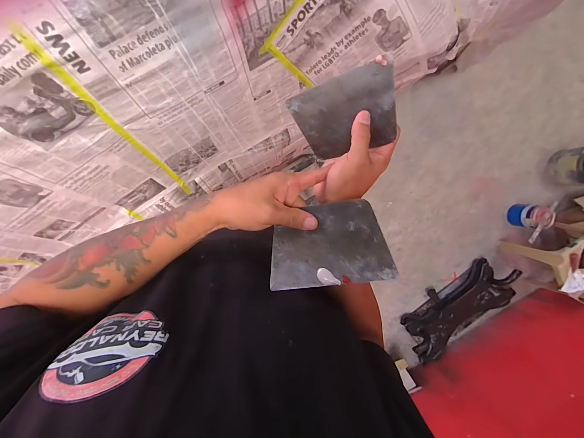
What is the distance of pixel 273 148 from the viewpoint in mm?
973

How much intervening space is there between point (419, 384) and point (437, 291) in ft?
2.14

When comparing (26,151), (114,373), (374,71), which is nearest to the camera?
(114,373)

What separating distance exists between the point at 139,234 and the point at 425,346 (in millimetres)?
2184

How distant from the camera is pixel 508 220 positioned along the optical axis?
196.5 cm

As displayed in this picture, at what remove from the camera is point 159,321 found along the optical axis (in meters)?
0.23

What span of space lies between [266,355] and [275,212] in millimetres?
143

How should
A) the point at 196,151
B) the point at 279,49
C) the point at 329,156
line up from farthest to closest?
the point at 196,151
the point at 279,49
the point at 329,156

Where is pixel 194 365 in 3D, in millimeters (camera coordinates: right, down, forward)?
(-73, 111, 204)

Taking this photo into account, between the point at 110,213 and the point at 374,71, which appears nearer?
the point at 374,71

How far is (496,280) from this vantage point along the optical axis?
1.93m

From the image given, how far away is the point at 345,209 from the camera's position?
317mm

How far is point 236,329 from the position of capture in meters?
0.24

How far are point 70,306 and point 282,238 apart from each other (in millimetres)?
225

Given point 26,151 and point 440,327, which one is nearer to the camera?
point 26,151

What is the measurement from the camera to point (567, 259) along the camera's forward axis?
5.200 ft

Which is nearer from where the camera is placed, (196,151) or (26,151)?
(26,151)

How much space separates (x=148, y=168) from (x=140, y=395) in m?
0.71

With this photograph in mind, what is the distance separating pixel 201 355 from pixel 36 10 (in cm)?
59.1

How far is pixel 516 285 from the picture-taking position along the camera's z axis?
2.14 meters

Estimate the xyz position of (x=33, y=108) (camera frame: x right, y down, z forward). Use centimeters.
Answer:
(-48.8, -20.9, 50.9)

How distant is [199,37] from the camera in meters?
0.56

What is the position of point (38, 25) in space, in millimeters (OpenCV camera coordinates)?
(-407, -311, 433)
